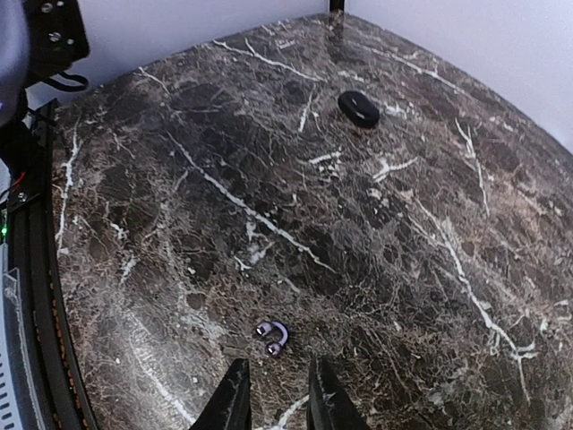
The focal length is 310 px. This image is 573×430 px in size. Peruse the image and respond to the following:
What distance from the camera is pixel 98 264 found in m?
0.269

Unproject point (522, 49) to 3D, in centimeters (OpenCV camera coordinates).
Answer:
(42.7, -29.0, 36.2)

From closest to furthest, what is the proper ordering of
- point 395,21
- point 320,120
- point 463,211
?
point 463,211 → point 320,120 → point 395,21

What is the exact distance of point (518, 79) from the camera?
39.8 centimetres

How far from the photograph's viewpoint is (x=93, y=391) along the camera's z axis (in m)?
0.197

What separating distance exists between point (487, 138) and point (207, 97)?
1.344ft

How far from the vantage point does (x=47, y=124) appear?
434mm

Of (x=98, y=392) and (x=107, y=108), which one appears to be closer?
(x=98, y=392)

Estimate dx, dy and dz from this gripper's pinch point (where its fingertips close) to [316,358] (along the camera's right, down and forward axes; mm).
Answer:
(29, 56, 120)

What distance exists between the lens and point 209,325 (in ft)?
0.766

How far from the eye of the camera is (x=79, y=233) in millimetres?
293

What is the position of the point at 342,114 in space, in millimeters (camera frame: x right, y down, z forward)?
(84, -133, 381)

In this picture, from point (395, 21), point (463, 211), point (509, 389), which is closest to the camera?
point (509, 389)

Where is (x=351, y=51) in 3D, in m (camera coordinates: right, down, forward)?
(0.135, -0.301, 0.498)

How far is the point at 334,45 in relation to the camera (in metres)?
0.515

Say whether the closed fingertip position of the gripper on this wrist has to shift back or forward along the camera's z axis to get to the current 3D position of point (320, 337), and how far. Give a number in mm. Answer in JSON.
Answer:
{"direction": "forward", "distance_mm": 131}

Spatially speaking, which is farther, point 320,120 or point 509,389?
point 320,120

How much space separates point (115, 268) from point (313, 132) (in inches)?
10.62

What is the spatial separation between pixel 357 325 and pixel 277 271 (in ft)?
0.267

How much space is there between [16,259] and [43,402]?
17.9cm

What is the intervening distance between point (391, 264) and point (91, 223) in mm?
313

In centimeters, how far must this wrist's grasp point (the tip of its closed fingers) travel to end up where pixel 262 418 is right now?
13.6

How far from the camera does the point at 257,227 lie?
0.941 ft

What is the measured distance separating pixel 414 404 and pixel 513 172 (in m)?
0.309

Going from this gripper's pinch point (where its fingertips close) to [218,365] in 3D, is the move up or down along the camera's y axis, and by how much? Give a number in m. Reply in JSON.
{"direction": "down", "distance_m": 0.063}

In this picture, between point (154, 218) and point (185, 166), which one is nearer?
point (154, 218)

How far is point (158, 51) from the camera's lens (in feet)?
1.861
